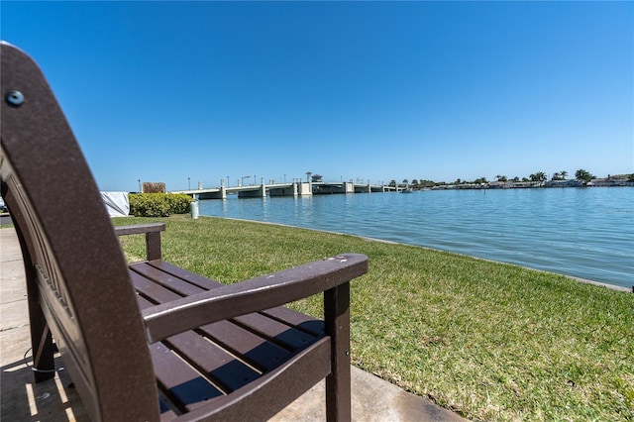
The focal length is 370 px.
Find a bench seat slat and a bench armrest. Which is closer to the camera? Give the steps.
Bench seat slat: pixel (216, 341), depth ≈ 95.3 cm
Bench armrest: pixel (252, 295), depth ≈ 81.4 cm
Compare the depths: 81.4 < 95.3
Closer: bench armrest
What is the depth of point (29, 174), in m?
0.71
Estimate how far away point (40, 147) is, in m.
0.71
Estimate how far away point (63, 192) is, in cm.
71.5
